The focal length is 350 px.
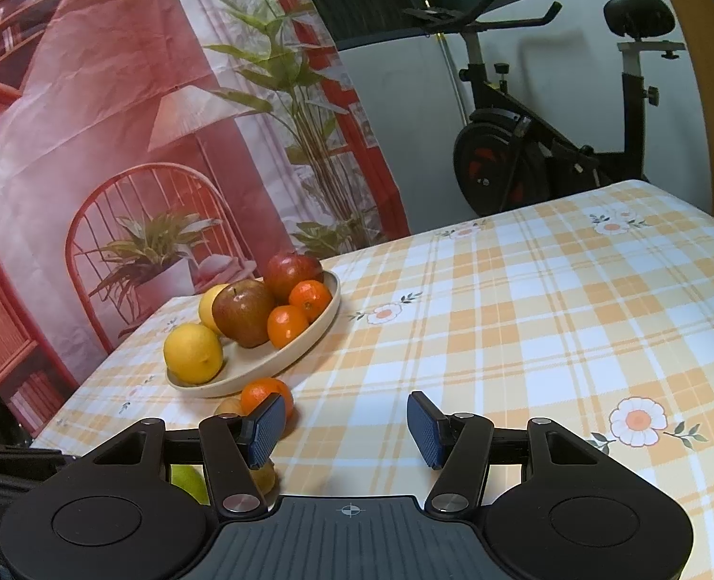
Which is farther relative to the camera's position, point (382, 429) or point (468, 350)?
point (468, 350)

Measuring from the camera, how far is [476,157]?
49.35 inches

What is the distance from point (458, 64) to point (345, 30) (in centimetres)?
53.9

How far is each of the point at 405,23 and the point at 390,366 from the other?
181.4 centimetres

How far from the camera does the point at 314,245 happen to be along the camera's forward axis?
0.944m

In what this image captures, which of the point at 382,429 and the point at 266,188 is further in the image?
the point at 266,188

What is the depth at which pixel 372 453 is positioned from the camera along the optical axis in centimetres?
17.6

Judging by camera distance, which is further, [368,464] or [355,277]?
[355,277]

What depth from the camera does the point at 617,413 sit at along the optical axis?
0.127 m

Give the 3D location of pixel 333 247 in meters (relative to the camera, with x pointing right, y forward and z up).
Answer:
(-0.063, 0.976, 0.119)

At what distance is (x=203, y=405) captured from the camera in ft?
0.922

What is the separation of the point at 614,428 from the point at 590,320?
0.282 ft

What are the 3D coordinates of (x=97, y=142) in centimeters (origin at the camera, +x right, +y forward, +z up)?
(-56.5, 57.7, 34.0)

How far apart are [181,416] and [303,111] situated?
2.750ft

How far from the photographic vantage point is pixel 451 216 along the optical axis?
5.105 ft

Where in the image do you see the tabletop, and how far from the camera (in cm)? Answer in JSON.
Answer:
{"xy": [528, 326], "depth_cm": 21.3}

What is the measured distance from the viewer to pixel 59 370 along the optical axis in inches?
22.76

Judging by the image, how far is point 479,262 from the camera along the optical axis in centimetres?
31.7
